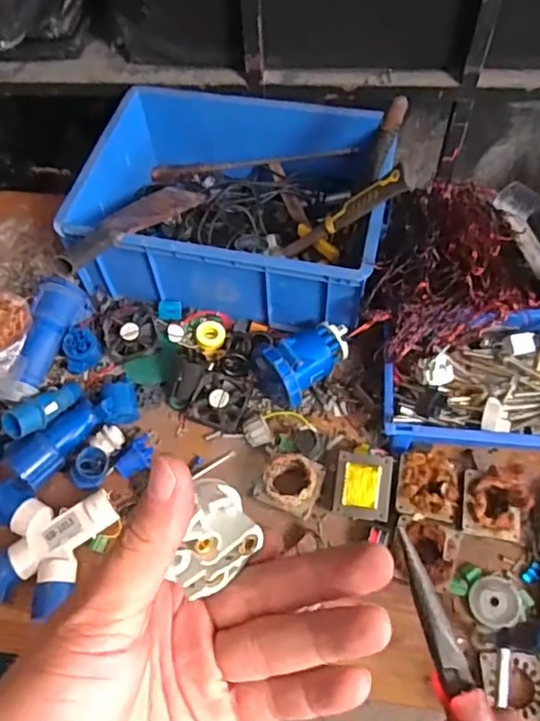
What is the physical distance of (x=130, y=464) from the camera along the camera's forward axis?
852 mm

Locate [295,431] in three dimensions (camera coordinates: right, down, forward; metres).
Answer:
(0.039, 0.107, 0.893)

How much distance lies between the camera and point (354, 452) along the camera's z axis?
83.8 cm

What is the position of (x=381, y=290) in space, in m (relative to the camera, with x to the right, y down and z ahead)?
(0.155, -0.098, 0.821)

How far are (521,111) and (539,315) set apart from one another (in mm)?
683

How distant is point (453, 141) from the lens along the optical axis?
3.680ft

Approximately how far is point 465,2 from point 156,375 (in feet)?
2.507

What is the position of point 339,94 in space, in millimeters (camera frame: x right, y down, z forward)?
(126, -478, 1059)

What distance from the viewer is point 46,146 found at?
6.588 ft

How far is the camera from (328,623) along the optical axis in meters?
0.183

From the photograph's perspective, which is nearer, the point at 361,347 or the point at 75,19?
the point at 361,347

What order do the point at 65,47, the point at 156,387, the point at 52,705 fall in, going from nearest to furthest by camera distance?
the point at 52,705 → the point at 156,387 → the point at 65,47

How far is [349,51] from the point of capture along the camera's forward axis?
1.021 metres

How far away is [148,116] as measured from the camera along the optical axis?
1.147m

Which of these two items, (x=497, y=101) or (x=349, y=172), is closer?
(x=349, y=172)

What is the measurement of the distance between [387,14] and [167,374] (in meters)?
0.689

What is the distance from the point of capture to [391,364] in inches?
33.38

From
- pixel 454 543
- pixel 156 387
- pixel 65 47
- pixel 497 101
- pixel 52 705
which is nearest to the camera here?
pixel 52 705

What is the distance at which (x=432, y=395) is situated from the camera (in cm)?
80.2

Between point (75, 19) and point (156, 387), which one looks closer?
point (156, 387)

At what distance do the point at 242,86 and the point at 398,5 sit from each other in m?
0.291

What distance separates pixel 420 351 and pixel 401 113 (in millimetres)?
341

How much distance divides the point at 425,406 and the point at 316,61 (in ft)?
2.115
